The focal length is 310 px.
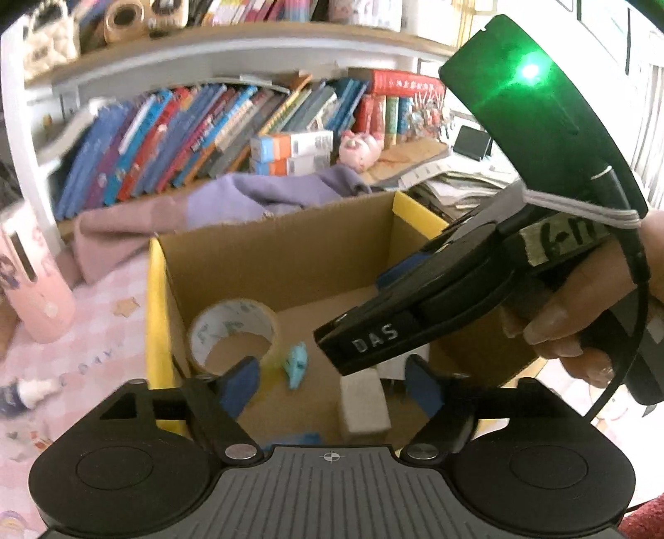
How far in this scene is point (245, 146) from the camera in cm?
51.6

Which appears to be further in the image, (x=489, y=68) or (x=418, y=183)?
(x=418, y=183)

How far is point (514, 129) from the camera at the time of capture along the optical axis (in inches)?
2.62

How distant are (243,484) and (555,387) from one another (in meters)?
0.33

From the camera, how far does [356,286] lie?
0.35 m

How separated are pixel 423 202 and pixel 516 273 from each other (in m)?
0.50

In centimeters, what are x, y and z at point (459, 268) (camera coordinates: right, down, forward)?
(4.0, -0.6, 9.2)

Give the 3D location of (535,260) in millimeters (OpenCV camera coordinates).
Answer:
(63, -8, 82)

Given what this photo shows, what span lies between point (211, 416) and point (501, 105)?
115 millimetres

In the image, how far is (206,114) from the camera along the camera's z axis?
454mm

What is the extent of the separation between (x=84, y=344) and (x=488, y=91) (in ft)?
1.32

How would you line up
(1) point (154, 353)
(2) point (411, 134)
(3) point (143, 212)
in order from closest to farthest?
(1) point (154, 353) → (3) point (143, 212) → (2) point (411, 134)

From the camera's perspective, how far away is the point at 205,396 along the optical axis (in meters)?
0.08

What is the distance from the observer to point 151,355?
0.443 feet

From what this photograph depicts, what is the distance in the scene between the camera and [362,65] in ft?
2.13

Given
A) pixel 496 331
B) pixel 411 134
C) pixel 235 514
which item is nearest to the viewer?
pixel 235 514

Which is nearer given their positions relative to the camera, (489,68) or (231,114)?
(489,68)

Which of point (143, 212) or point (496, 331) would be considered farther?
point (143, 212)

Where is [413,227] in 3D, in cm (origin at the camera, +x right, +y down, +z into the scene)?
(7.7, -5.7, 28.8)

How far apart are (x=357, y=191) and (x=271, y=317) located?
13.30 inches

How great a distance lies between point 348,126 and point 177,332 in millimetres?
533

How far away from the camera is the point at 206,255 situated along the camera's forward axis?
24.8cm

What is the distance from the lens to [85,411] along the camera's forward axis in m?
0.21
